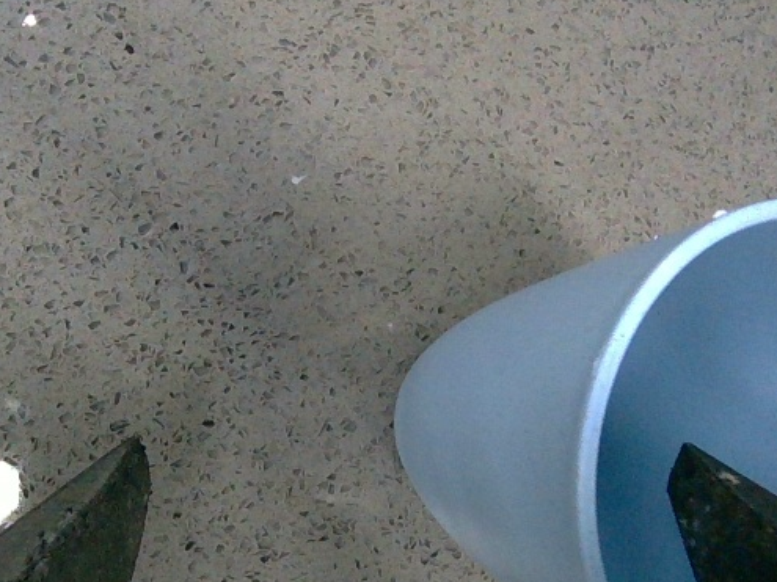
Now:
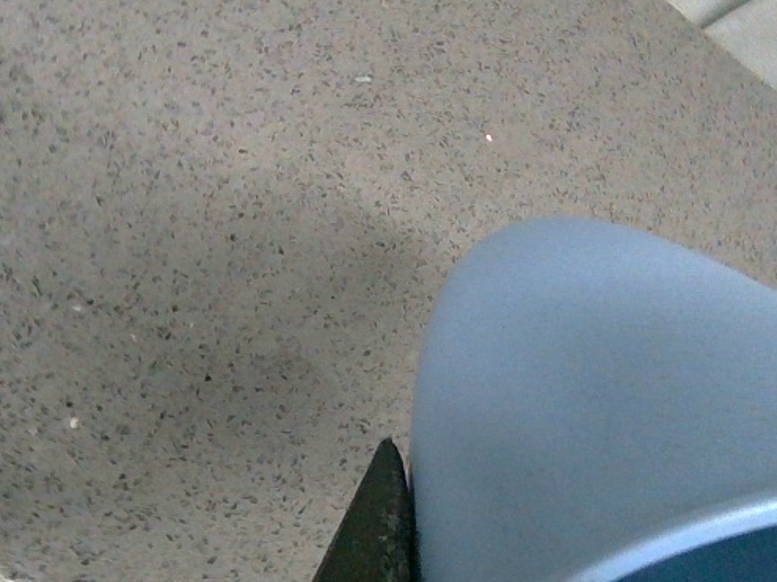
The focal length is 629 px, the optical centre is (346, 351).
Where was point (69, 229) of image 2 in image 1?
[369, 187]
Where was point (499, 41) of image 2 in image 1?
out of view
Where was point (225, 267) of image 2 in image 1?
[510, 282]
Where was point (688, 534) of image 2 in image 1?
moved
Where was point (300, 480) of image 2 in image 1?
hidden
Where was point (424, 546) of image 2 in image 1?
on the gripper
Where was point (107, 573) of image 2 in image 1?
out of view
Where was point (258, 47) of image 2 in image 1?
[607, 58]
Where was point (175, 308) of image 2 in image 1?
[447, 309]
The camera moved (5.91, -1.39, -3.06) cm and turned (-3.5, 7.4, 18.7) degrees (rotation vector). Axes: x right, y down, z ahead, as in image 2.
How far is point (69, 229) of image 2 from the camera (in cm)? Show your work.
Match in image 1: (369, 187)
Lens distortion: small
Corrected for the turn = (369, 187) rotated by (3.5, -7.4, -18.7) degrees = (227, 159)
Parallax in x = 227 - 69 = 158 px
Pixels from centre = 227 - 346 = -119 px
Depth = (focal length · move right - pixels from centre · move ahead) / parallax = (629 · 5.91 - (-119) · (-3.06)) / 158 = (3717.39 - 364.14) / 158 = 3353.25 / 158 = 21.2 cm
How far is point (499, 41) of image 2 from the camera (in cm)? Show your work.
Match in image 1: out of view, so can't triangulate
Depth by eye ≈ 30.1 cm
